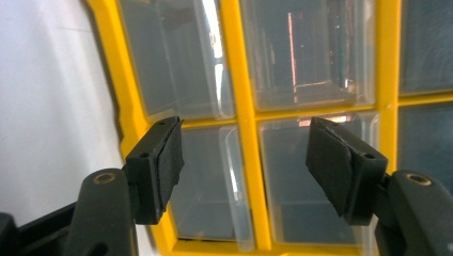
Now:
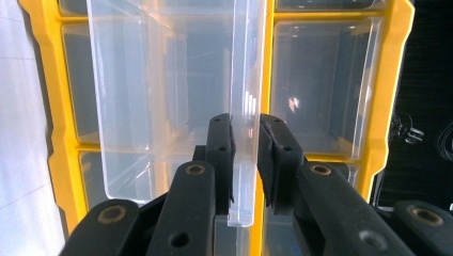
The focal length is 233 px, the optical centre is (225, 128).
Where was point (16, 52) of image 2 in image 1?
[72, 22]
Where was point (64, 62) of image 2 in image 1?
[122, 28]
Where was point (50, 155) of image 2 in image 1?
[121, 140]
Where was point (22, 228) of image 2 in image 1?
hidden
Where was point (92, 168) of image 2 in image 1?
hidden
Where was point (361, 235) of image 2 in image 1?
on the gripper
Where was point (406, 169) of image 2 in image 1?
out of view
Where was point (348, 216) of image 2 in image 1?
on the gripper
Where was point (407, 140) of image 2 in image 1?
out of view
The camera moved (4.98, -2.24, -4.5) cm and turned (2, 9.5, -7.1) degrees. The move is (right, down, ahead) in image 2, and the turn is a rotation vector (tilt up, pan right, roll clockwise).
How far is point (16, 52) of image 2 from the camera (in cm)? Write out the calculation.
In image 1: (72, 22)
Lens distortion: small
With the camera's turn undone = (72, 22) rotated by (-2, -9.5, 7.1) degrees = (29, -4)
Parallax in y = -4 − 52 = -56 px
Pixels from centre = -4 − 128 = -132 px
Depth = (focal length × move down − pixels from centre × move ahead) / parallax = (233 × (-2.24) − (-132) × (-4.5)) / (-56) = (-521.92 − 594) / (-56) = -1115.92 / (-56) = 19.9 cm
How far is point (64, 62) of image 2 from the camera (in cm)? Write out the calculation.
In image 1: (122, 28)
Lens distortion: small
With the camera's turn undone = (122, 28) rotated by (-2, -9.5, 7.1) degrees = (88, 14)
Parallax in y = 14 − 62 = -48 px
Pixels from centre = 14 − 128 = -114 px
Depth = (focal length × move down − pixels from centre × move ahead) / parallax = (233 × (-2.24) − (-114) × (-4.5)) / (-48) = (-521.92 − 513) / (-48) = -1034.92 / (-48) = 21.6 cm
